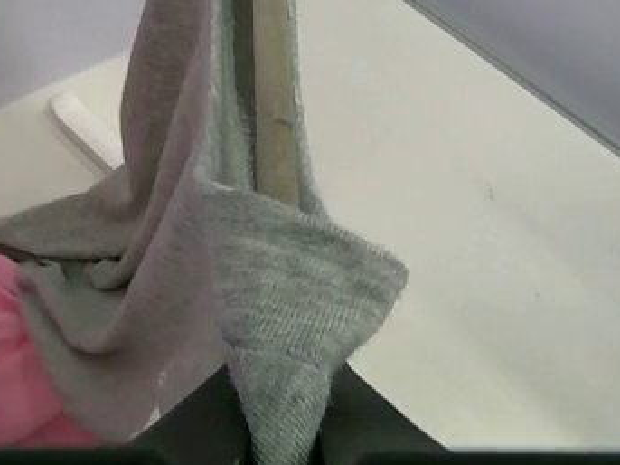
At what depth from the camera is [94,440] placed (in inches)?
19.40

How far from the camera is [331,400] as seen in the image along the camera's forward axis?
0.09m

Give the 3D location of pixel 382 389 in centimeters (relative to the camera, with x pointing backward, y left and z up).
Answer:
(-60.5, -6.2, -13.5)

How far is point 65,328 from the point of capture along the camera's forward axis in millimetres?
504

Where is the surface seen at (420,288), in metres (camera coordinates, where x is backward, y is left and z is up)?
(-0.674, -0.105, -0.053)

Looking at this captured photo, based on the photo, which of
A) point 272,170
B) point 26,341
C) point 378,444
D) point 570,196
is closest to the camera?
point 378,444

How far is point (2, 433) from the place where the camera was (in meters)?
0.49

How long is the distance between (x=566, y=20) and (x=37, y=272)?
698 mm

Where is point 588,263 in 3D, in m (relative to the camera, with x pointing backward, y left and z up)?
(-0.725, -0.285, -0.032)

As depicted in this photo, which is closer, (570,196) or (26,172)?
(26,172)

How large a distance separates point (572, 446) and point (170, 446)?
596 millimetres

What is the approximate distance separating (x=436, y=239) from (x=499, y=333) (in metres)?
0.11

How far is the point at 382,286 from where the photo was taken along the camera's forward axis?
10.1 cm

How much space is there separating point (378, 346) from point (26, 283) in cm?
30.1

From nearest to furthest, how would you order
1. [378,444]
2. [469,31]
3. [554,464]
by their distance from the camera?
[554,464] < [378,444] < [469,31]

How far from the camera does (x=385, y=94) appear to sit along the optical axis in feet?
2.73

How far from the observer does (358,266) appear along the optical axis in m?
0.10

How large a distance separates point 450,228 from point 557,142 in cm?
20.6

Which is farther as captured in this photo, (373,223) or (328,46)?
(328,46)

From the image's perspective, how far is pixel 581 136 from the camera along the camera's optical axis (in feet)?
2.75

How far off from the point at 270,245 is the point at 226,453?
0.03 metres

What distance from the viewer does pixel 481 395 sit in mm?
617

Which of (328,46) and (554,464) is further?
(328,46)
